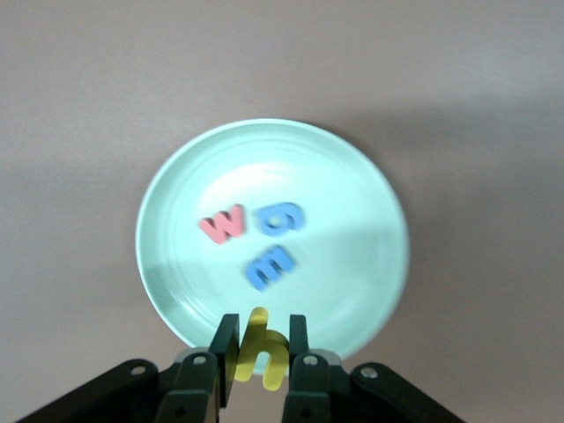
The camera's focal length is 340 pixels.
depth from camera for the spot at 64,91 About 25.5 cm
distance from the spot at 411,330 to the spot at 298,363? About 20.5 cm
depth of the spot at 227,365 About 13.1 cm
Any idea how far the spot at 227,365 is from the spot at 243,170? About 15.5 cm
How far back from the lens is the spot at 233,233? About 26.5 cm
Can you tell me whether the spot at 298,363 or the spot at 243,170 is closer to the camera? The spot at 298,363
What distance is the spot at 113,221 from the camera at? About 27.9 cm
